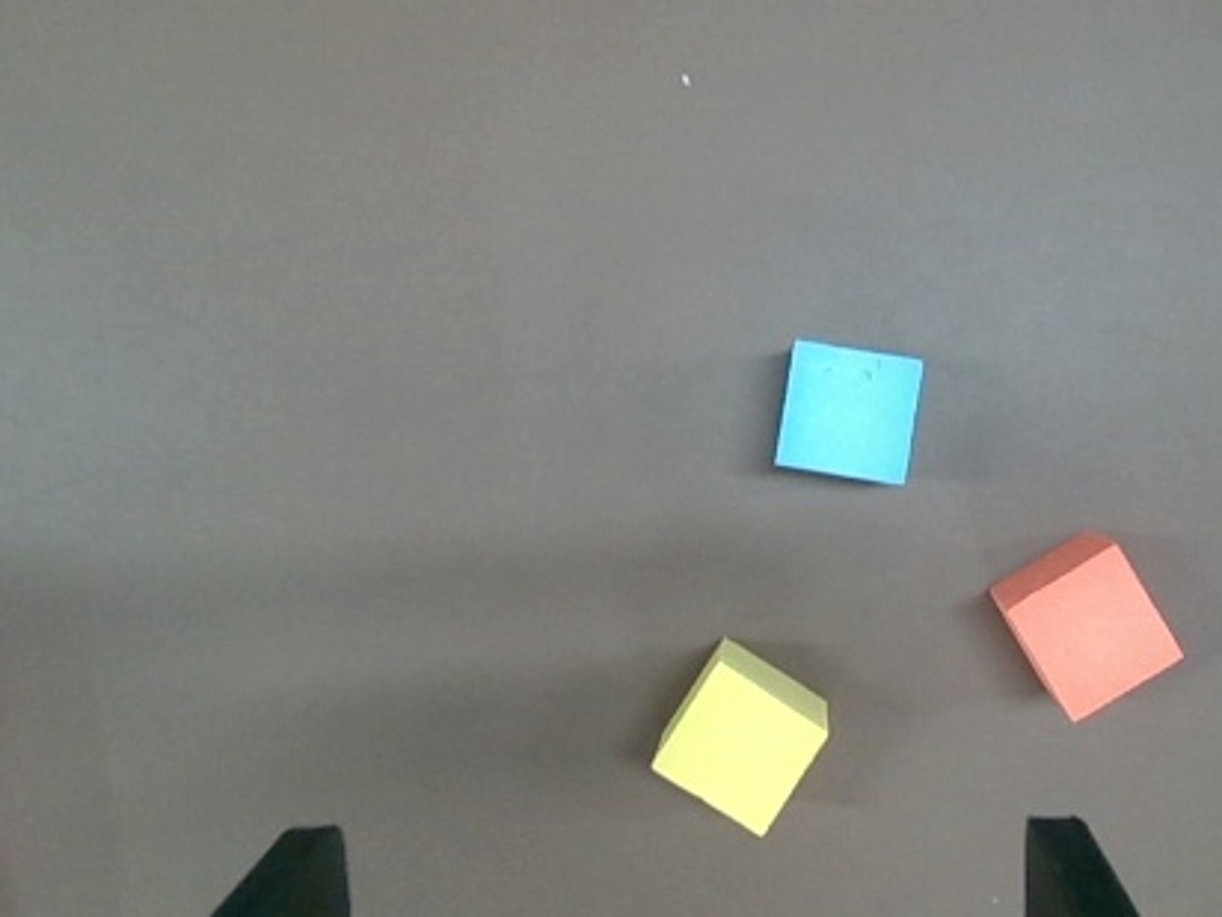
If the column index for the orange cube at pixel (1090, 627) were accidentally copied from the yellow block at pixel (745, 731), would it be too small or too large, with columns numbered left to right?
too small
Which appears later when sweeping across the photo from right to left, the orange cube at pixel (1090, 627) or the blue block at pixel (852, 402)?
the blue block
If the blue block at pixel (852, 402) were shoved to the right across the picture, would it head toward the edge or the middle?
the edge
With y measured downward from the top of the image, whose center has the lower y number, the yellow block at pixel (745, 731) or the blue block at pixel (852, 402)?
the blue block
